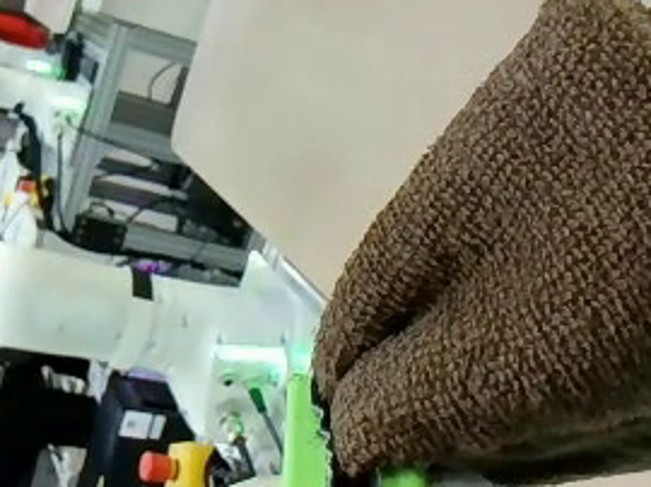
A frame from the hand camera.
Need depth of the cloth seen at (601,247) from the camera. In inches, please. Round it. Reply in plain English. -> It's roughly 4 inches from the lens.
Between the spot at (454,374) and the spot at (329,102), which is at greater depth? Reply in plain English. -> Probably the spot at (329,102).
is the spot at (208,300) further away than 20 inches from cam -> yes
Which is closest to the camera between the spot at (66,112) and the spot at (251,138)? Reply in plain English. -> It's the spot at (251,138).
What distance is there between the spot at (208,300) and the cloth seen at (601,247) (inches)? Round it. Reply in plain English. -> About 35 inches.
What distance separates the spot at (18,309) from the camera (inches)? Round it. Reply in plain English. -> Maybe 32 inches.
Find the depth of the spot at (97,283). In inches, please. Round it. Reply in plain English. -> 35 inches.
